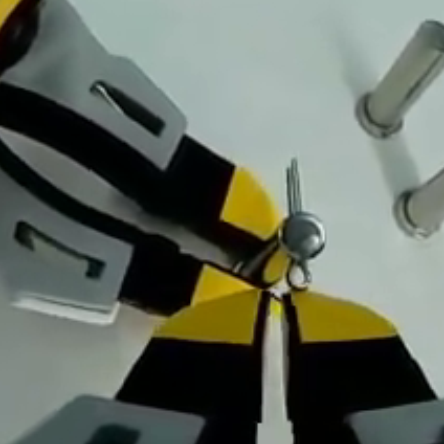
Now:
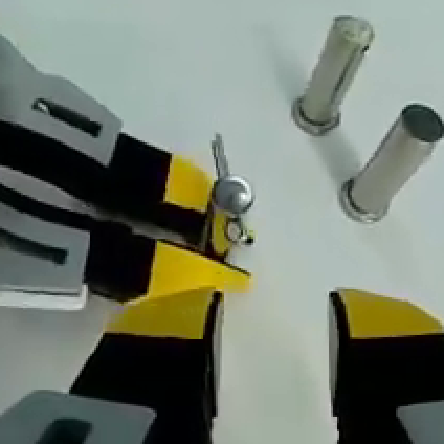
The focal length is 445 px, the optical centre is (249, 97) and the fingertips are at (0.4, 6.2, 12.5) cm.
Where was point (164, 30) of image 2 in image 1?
[228, 4]
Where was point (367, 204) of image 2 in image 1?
[421, 219]
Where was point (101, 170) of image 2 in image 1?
[156, 174]
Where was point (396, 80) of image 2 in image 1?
out of view
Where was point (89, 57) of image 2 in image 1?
[145, 26]
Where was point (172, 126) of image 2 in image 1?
[230, 112]
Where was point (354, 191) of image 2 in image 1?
[411, 204]
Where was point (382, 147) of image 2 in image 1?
out of view
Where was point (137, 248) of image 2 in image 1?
[182, 268]
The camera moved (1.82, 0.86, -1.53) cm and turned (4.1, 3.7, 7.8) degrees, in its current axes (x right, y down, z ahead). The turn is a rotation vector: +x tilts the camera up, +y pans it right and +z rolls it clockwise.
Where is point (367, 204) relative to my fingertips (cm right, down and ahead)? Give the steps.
Match in image 1: (421, 219)
Lens distortion: too large to triangulate
Depth by eye ≈ 19.5 cm
Right of the camera ≈ 5.4 cm
Down from the camera ≈ 4.9 cm
Offset = (right, down, depth) − fingertips = (5.4, 4.9, 19.5) − (0.4, 6.2, 12.5) = (5.0, -1.3, 7.0) cm
If I closed now, would that point be between the fingertips? no
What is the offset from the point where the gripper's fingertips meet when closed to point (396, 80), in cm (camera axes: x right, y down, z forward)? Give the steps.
Match in image 1: out of view, so can't triangulate
Depth by eye ≈ 27.4 cm
Right of the camera ≈ 9.4 cm
Down from the camera ≈ -1.1 cm
Offset = (right, down, depth) − fingertips = (9.4, -1.1, 27.4) − (0.4, 6.2, 12.5) = (9.0, -7.3, 14.9) cm
If I closed now, would that point be between the fingertips? no
